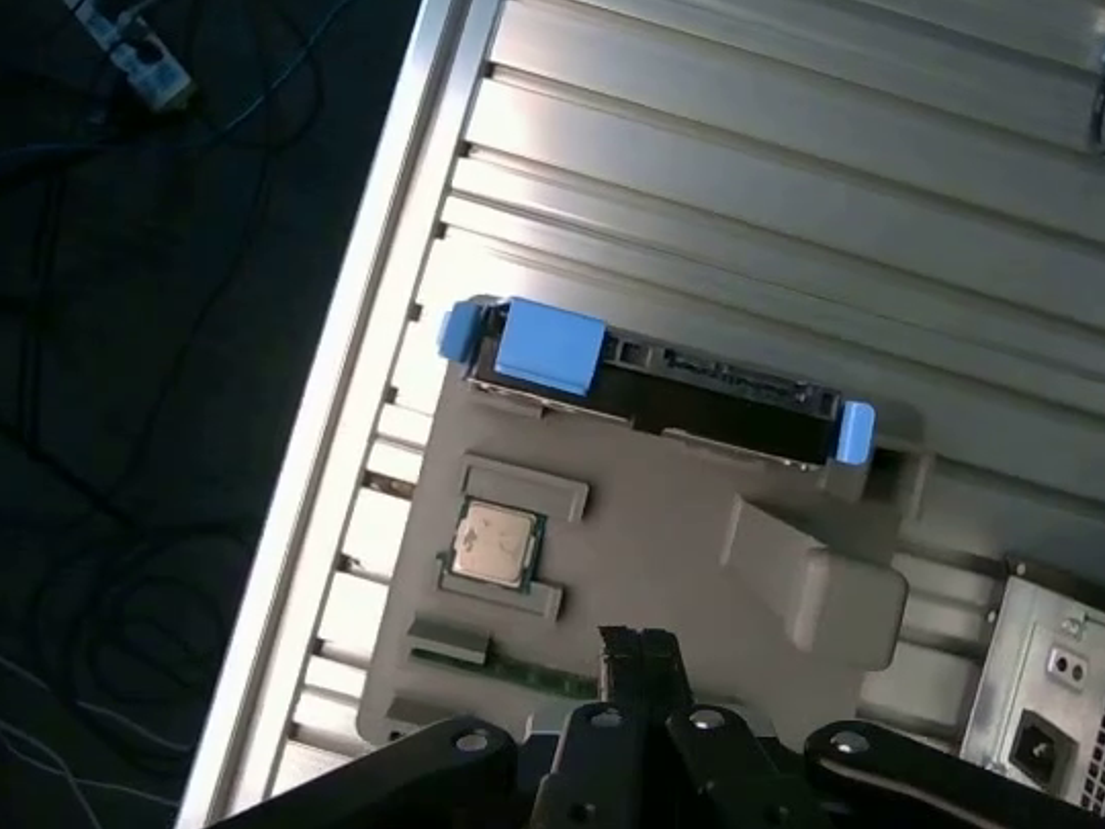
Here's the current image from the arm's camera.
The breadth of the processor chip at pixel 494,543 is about 3cm.
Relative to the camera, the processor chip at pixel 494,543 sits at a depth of 35cm.
